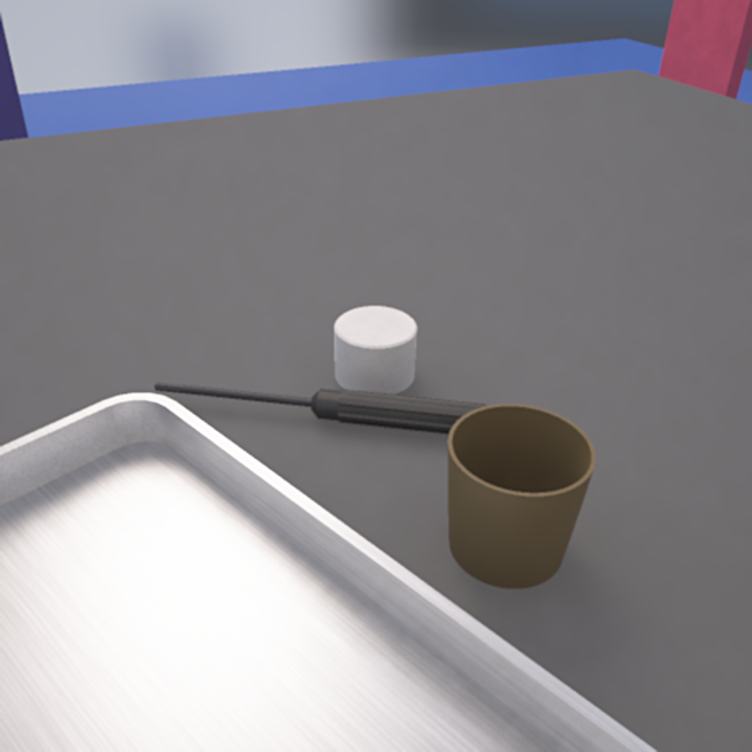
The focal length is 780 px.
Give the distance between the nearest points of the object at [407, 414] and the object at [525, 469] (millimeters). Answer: 29 millimeters
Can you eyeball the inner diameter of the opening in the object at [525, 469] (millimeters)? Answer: 36 millimeters
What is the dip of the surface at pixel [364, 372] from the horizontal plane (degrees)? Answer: 90 deg
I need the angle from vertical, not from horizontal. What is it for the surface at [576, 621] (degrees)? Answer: 90 deg
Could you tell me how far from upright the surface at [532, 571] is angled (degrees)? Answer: 5 deg
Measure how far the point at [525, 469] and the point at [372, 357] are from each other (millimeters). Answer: 72 millimeters
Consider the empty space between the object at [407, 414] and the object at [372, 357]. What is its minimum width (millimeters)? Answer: 8 millimeters
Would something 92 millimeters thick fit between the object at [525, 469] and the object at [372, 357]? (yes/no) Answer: No
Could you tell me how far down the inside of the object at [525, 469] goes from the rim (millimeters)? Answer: 29 millimeters
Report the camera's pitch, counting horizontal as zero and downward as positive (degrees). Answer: 34 deg
